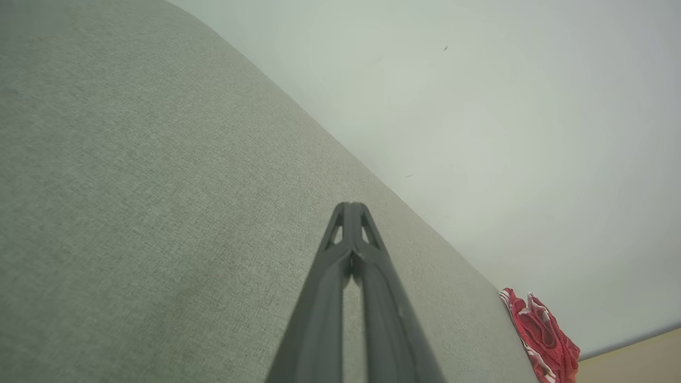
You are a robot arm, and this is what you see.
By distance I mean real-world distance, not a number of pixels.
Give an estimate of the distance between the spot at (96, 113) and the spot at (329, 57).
47.1 cm
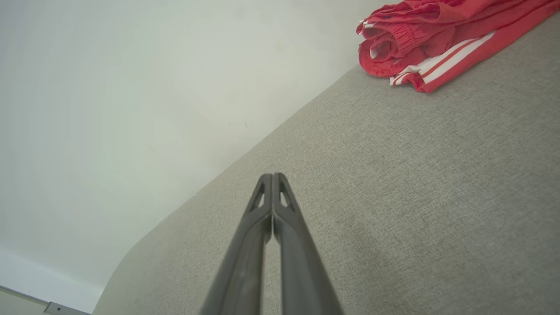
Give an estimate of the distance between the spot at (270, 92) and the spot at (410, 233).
52.4 cm
